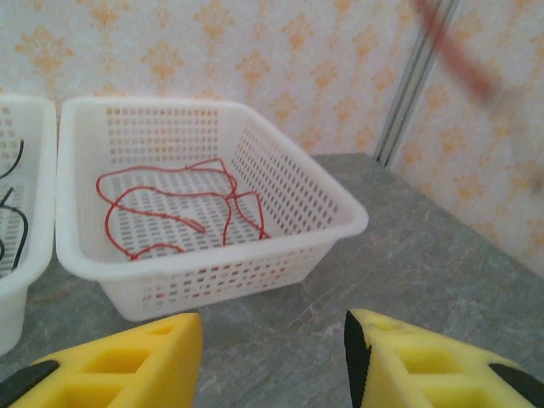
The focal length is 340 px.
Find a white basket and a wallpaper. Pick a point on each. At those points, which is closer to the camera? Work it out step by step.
White basket: at (108, 133), depth ≈ 47.2 cm
Wallpaper: at (456, 156), depth ≈ 63.2 cm
Compare the depths: 47.2 < 63.2
Answer: white basket
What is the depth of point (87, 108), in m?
0.443
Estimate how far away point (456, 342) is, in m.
0.071
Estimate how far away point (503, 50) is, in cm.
53.9
